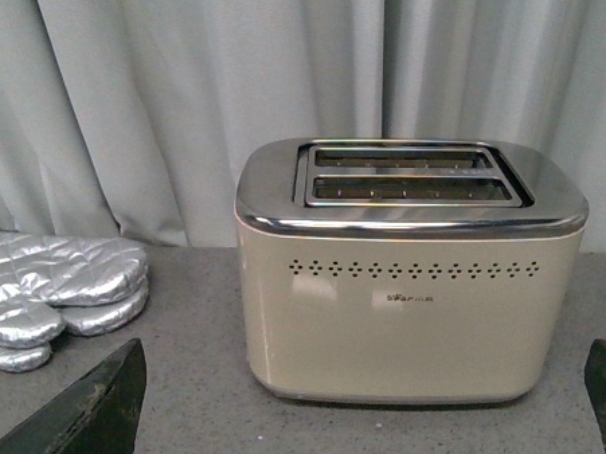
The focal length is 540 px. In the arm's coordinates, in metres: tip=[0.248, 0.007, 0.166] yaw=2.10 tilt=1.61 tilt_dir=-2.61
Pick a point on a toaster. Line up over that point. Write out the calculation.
Toaster: at (407, 263)
Going straight down, the gripper lands: below the image
Error right in the image ≈ 0.052 m
Error up in the image ≈ 0.225 m
Image right, in the arm's axes = (cos(yaw), sin(yaw)) = (cos(2.10), sin(2.10)) = (-0.505, 0.863)
Image up, in the arm's axes = (-sin(yaw), cos(yaw)) = (-0.863, -0.505)
Move = error right × image right + error up × image up = 0.052 × (-0.505, 0.863) + 0.225 × (-0.863, -0.505) = (-0.220, -0.069) m
New position = tip + move = (0.248, 0.007) + (-0.220, -0.069) = (0.028, -0.062) m
Distance to move = √((-0.220)² + (-0.069)²) = 0.231 m
Already lined up (within 0.02 m)? 0.231 ≥ 0.02, so no
